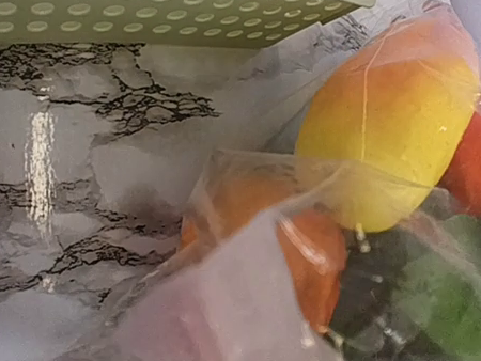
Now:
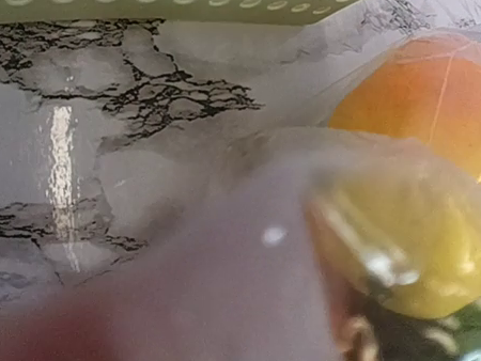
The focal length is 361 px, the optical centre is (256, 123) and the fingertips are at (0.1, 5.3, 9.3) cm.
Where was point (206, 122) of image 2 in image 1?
[175, 125]
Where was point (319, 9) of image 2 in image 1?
[270, 35]
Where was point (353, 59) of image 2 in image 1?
[304, 76]
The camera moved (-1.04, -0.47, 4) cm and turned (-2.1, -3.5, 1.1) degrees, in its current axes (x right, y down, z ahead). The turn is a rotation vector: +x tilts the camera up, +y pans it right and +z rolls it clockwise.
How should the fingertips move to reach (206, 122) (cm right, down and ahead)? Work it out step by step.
Same point in image 1: (175, 125)
Lens distortion: small
With the camera's turn undone = (175, 125) rotated by (2.1, 3.5, -1.1) degrees = (198, 113)
Parallax in y = 113 − 122 = -9 px, too small to triangulate
Depth ≈ 14.6 cm
Right of the camera = (x − centre x) × depth / focal length = (206 − 256) × 14.6 / 361 = -2.0 cm
Down from the camera = (y − centre y) × depth / focal length = (122 − 123) × 14.6 / 361 = 0.0 cm
Offset = (right, down, depth) − fingertips = (-2.0, 0.0, 14.6) − (0.1, 5.3, 9.3) = (-2.1, -5.3, 5.3) cm
If I closed now, would that point be between the fingertips? no
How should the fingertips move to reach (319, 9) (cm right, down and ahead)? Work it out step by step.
Same point in image 1: (270, 35)
Lens distortion: too large to triangulate
Depth ≈ 17.2 cm
Right of the camera ≈ 3.1 cm
Down from the camera ≈ -5.7 cm
Offset = (right, down, depth) − fingertips = (3.1, -5.7, 17.2) − (0.1, 5.3, 9.3) = (3.0, -11.0, 7.9) cm
If I closed now, would that point be between the fingertips? no
